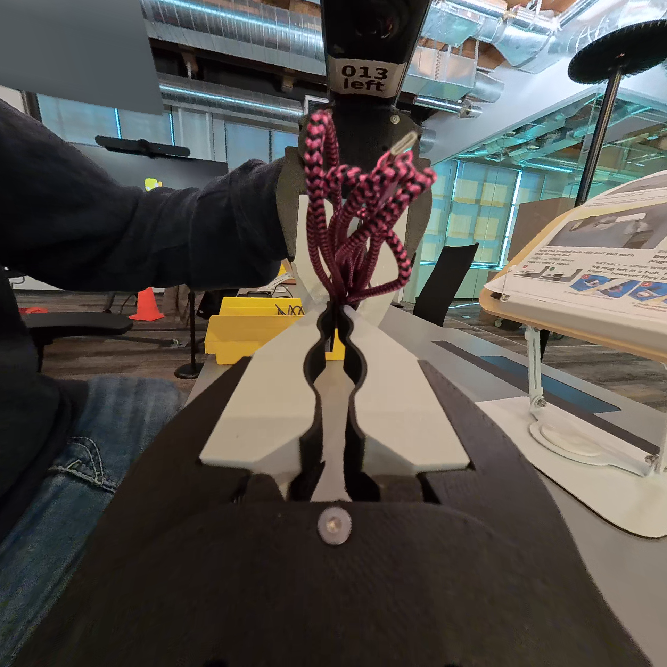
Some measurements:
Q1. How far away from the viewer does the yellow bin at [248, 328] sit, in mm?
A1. Its depth is about 531 millimeters.

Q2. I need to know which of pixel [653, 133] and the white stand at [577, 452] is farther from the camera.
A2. Farther: pixel [653, 133]

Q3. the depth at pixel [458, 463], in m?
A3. 0.064 meters, roughly.

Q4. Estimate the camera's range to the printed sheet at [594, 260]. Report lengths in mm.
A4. Roughly 348 millimeters.

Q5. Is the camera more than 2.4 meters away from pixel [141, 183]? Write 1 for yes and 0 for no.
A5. 1

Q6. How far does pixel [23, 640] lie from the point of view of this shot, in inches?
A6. Depth: 7.5 inches.

